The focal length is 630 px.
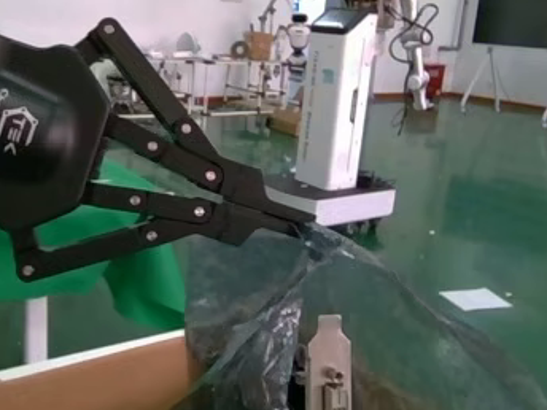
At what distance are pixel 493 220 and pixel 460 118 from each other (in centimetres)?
391.8

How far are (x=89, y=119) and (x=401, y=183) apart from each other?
4.638m

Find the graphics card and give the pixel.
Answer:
[328, 398]

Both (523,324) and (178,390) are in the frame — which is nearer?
(178,390)

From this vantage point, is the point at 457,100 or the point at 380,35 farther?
the point at 457,100

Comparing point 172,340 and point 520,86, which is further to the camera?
point 520,86

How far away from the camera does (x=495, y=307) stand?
2834 mm

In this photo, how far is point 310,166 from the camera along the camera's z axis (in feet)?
11.181

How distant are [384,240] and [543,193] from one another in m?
1.868

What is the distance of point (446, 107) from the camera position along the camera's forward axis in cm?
849.6

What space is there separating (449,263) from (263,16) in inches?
189.80

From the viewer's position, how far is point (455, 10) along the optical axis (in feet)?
28.762

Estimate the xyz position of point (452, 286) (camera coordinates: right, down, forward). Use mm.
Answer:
(803, 369, 2994)

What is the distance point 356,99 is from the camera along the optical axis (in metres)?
3.294

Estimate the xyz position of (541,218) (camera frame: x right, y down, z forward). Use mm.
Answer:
(1668, 78, 4180)

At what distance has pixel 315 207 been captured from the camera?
3180mm

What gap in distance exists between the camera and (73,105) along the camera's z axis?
24.4 cm

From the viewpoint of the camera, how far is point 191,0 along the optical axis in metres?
6.833
